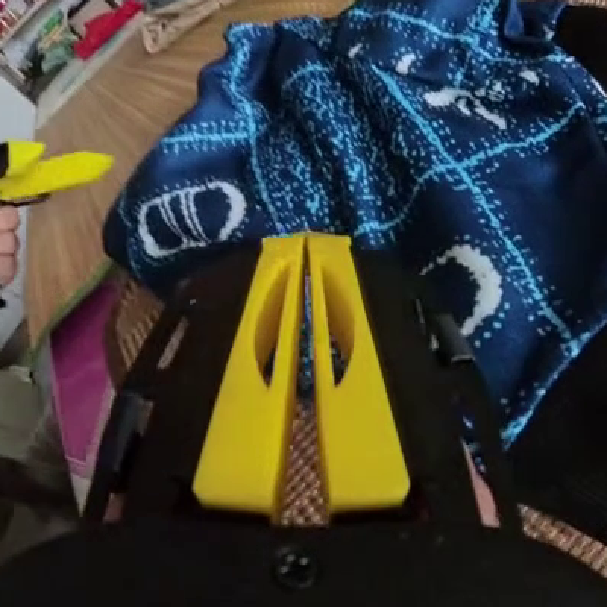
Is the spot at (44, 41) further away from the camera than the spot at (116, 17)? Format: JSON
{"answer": true}
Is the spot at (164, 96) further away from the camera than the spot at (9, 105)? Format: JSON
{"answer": false}
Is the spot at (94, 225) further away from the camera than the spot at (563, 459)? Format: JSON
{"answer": true}
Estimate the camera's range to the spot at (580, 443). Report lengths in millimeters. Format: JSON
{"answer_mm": 158}
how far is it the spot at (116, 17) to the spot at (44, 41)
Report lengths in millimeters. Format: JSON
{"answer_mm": 942}
